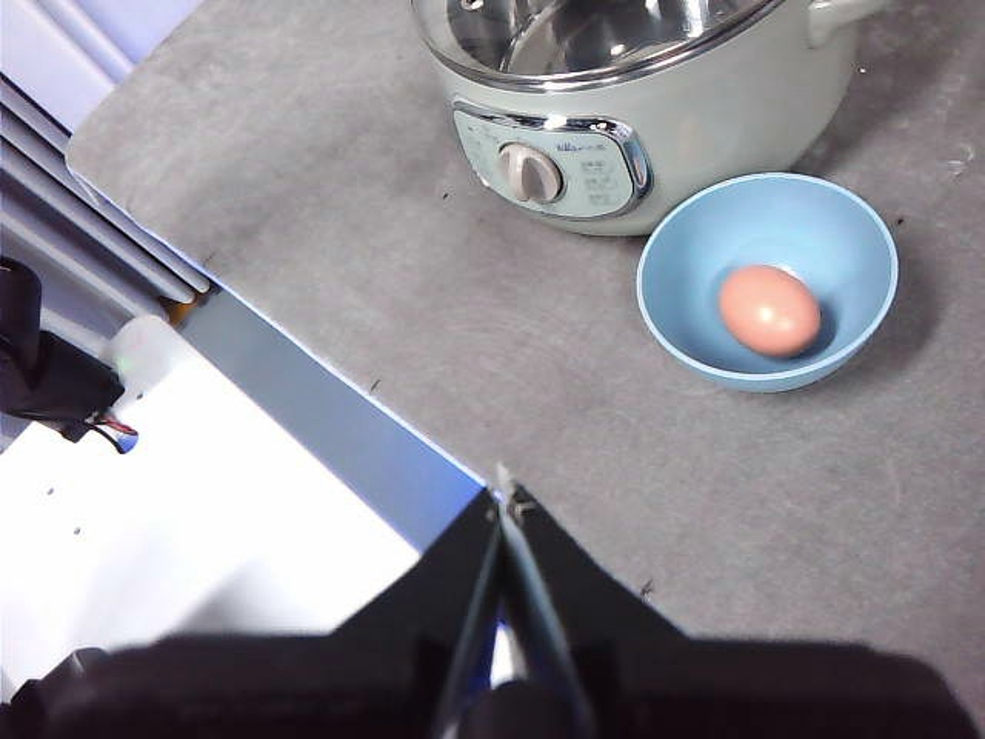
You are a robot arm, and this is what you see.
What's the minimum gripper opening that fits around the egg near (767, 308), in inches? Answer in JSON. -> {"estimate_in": 2.1}
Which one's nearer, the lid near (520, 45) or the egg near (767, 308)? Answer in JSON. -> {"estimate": "egg"}
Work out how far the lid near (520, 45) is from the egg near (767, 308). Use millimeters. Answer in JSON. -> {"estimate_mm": 231}
